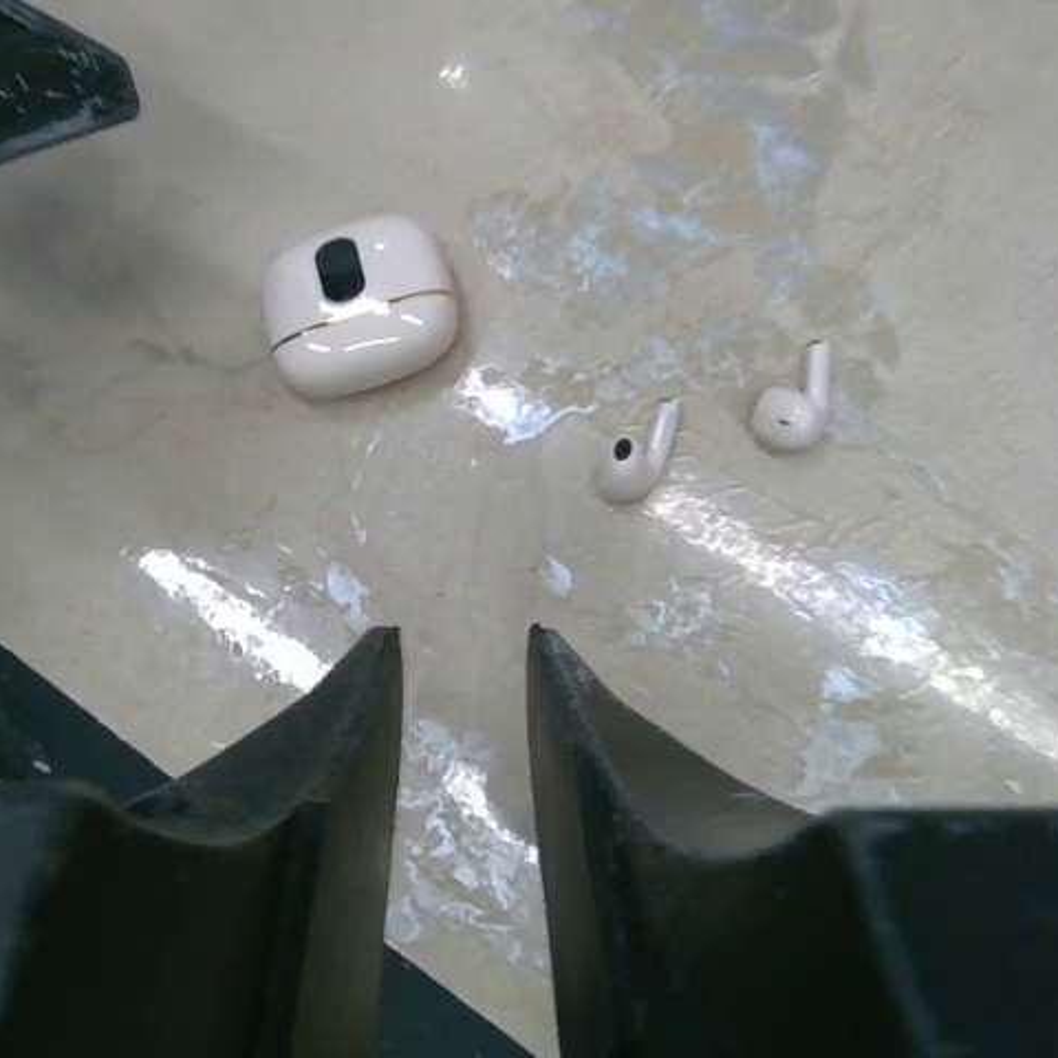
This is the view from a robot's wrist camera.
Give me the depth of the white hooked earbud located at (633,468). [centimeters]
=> 22.0cm
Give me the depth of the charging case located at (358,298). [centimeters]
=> 22.9cm
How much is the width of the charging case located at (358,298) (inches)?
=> 2.0in
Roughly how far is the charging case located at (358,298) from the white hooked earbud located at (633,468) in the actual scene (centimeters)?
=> 8.5cm
